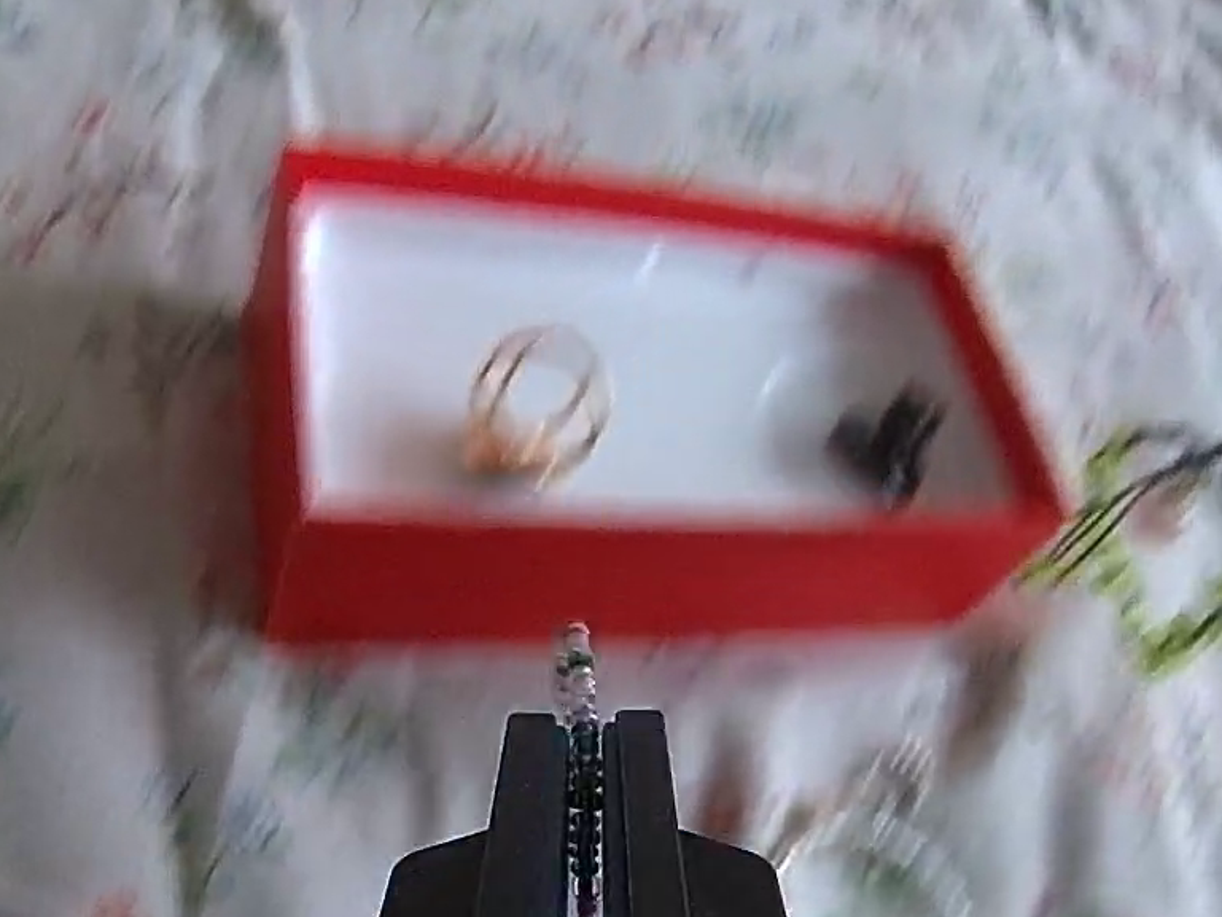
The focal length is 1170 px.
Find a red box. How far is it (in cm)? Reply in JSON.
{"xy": [602, 581], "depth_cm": 23.0}
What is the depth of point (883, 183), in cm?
39.2
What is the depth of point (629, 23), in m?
0.388
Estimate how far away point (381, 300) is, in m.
0.247
